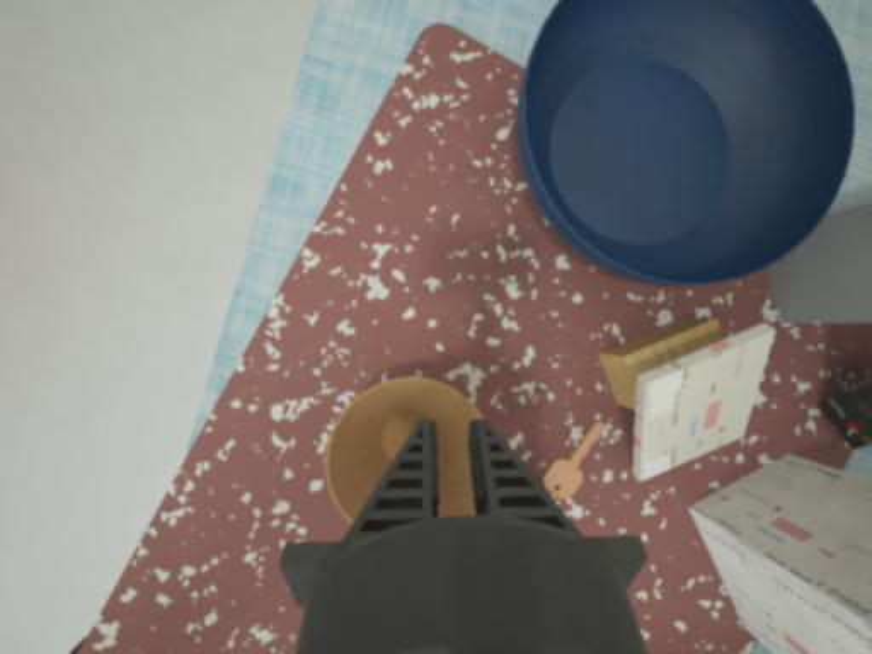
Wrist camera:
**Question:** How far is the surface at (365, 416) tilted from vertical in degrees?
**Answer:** 29

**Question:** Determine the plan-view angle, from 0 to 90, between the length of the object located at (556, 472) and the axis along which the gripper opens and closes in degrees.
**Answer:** 53

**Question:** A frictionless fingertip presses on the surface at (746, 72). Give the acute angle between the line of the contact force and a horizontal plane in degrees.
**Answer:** 46

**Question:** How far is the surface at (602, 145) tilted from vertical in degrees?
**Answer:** 90

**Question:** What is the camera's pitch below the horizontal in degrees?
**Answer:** 86

